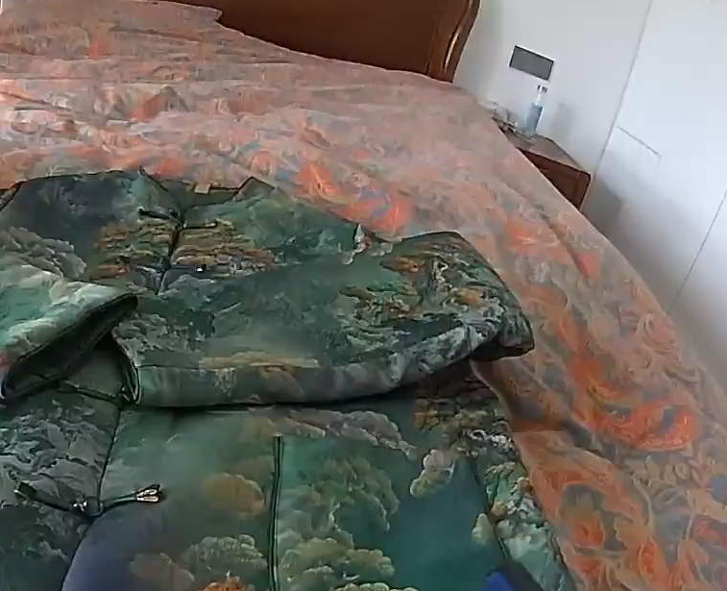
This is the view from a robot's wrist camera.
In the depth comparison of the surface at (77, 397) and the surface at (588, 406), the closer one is the surface at (77, 397).
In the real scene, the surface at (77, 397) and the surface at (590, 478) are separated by 407 millimetres, point to point.
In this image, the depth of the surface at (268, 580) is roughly 282 millimetres.
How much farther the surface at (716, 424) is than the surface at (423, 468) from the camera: 219 millimetres.
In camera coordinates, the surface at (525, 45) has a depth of 2243 millimetres.
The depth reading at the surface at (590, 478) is 458 millimetres.
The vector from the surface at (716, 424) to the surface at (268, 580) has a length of 571 millimetres.
